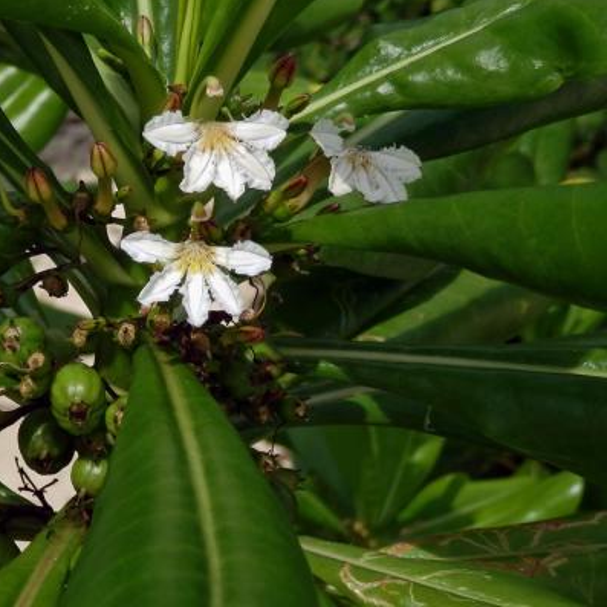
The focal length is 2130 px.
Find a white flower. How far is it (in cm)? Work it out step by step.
Location: (196, 272)
Edges: (121, 248), (265, 271)
Apparent size = √((265 − 121)² + (271 − 248)²) = 146 px
True size ≈ 2.3 cm
Distance = focal length × true size ÷ apparent size = 2130 × 2.3 ÷ 146 = 33.6 cm
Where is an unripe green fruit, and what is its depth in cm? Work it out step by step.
Location: (77, 398)
Edges: (74, 363), (81, 433)
Apparent size = √((81 − 74)² + (433 − 363)²) = 70 px
True size ≈ 1.1 cm
Distance = focal length × true size ÷ apparent size = 2130 × 1.1 ÷ 70 = 33.5 cm
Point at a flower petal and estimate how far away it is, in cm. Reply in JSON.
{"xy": [149, 248], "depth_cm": 34.1}
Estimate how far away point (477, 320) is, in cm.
44.4
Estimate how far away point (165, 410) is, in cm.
32.3
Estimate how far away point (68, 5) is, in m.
0.314
